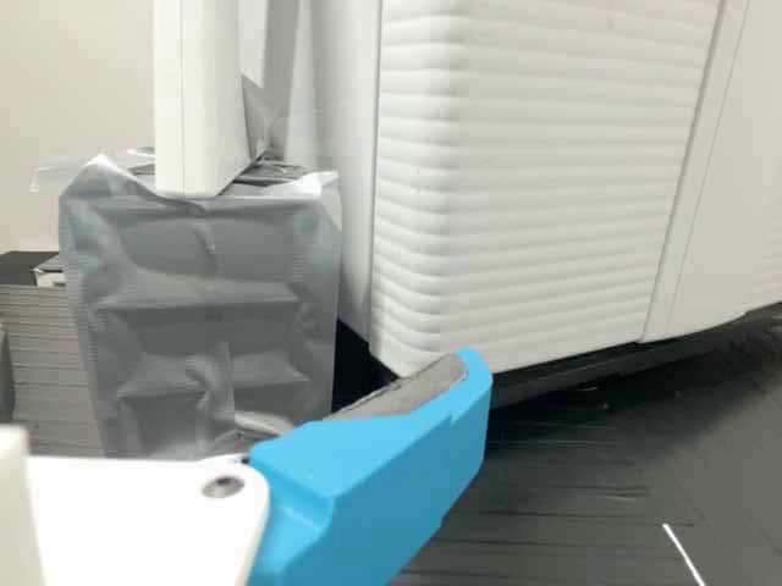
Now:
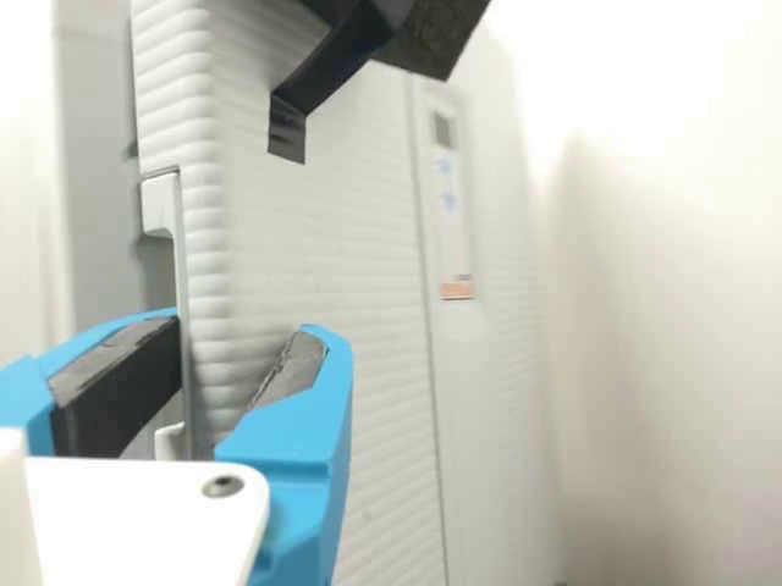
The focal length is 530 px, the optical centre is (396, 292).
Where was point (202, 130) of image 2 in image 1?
out of view
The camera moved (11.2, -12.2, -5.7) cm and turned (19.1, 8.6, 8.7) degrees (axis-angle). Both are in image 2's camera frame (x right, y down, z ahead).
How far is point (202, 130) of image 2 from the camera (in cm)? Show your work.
Match in image 1: out of view, so can't triangulate
Estimated depth ≈ 12.4 cm
